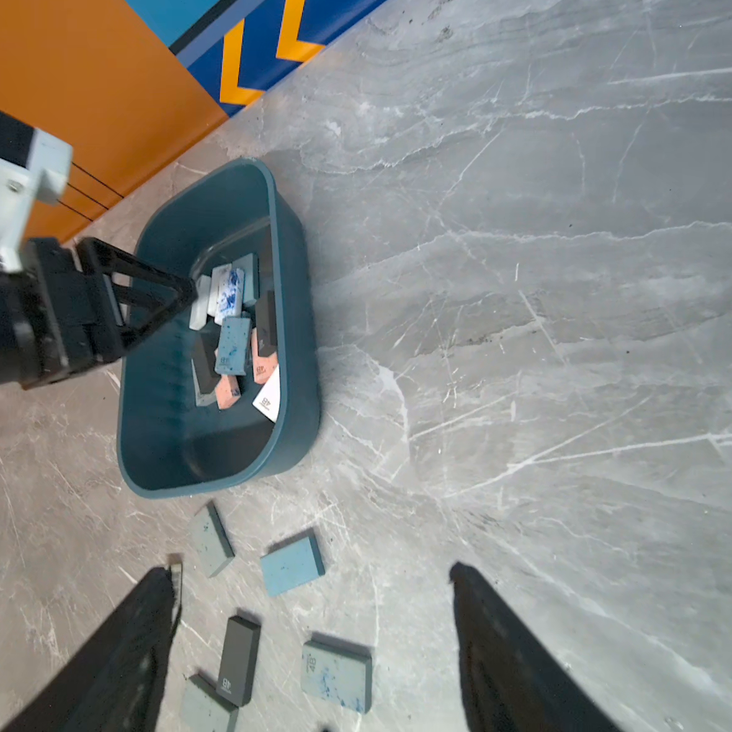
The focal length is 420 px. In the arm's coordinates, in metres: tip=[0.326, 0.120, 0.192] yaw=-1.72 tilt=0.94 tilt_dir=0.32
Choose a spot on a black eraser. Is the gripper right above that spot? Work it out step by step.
Black eraser: pixel (265, 310)
Where the gripper would land: (480, 544)
Offset right in the image ~ -0.138 m
Offset up in the image ~ 0.155 m
Image right, in the arm's axes = (cos(yaw), sin(yaw)) = (cos(-1.72), sin(-1.72)) = (-0.149, -0.989)
Image up, in the arm's axes = (-sin(yaw), cos(yaw)) = (0.989, -0.149)
Move = offset right * image right + offset up * image up = -0.138 * (-0.149, -0.989) + 0.155 * (0.989, -0.149) = (0.174, 0.113) m
Target = tip + move = (0.326, 0.120) + (0.174, 0.113) = (0.500, 0.233) m
Distance to move = sqrt(0.174**2 + 0.113**2) = 0.207 m
Lined up (within 0.02 m)? 0.207 >= 0.02, so no
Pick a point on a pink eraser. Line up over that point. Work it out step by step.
Pink eraser: pixel (227, 385)
Where the gripper would land: (480, 544)
Offset right in the image ~ -0.182 m
Offset up in the image ~ 0.107 m
Image right, in the arm's axes = (cos(yaw), sin(yaw)) = (cos(-1.72), sin(-1.72)) = (-0.149, -0.989)
Image up, in the arm's axes = (-sin(yaw), cos(yaw)) = (0.989, -0.149)
Move = offset right * image right + offset up * image up = -0.182 * (-0.149, -0.989) + 0.107 * (0.989, -0.149) = (0.133, 0.164) m
Target = tip + move = (0.326, 0.120) + (0.133, 0.164) = (0.459, 0.284) m
Distance to move = sqrt(0.133**2 + 0.164**2) = 0.211 m
Lined up already (within 0.02 m)? 0.211 >= 0.02, so no
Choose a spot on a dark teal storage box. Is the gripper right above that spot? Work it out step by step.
Dark teal storage box: pixel (190, 450)
Where the gripper would land: (480, 544)
Offset right in the image ~ -0.234 m
Offset up in the image ~ 0.063 m
Image right, in the arm's axes = (cos(yaw), sin(yaw)) = (cos(-1.72), sin(-1.72)) = (-0.149, -0.989)
Image up, in the arm's axes = (-sin(yaw), cos(yaw)) = (0.989, -0.149)
Move = offset right * image right + offset up * image up = -0.234 * (-0.149, -0.989) + 0.063 * (0.989, -0.149) = (0.097, 0.222) m
Target = tip + move = (0.326, 0.120) + (0.097, 0.222) = (0.423, 0.342) m
Distance to move = sqrt(0.097**2 + 0.222**2) = 0.242 m
Lined up (within 0.02 m)? 0.242 >= 0.02, so no
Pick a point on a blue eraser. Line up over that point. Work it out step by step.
Blue eraser: pixel (294, 566)
Where the gripper would land: (480, 544)
Offset right in the image ~ -0.122 m
Offset up in the image ~ -0.018 m
Image right, in the arm's axes = (cos(yaw), sin(yaw)) = (cos(-1.72), sin(-1.72)) = (-0.149, -0.989)
Image up, in the arm's axes = (-sin(yaw), cos(yaw)) = (0.989, -0.149)
Move = offset right * image right + offset up * image up = -0.122 * (-0.149, -0.989) + (-0.018) * (0.989, -0.149) = (0.000, 0.123) m
Target = tip + move = (0.326, 0.120) + (0.000, 0.123) = (0.326, 0.243) m
Distance to move = sqrt(0.000**2 + 0.123**2) = 0.123 m
Lined up already (within 0.02 m)? 0.123 >= 0.02, so no
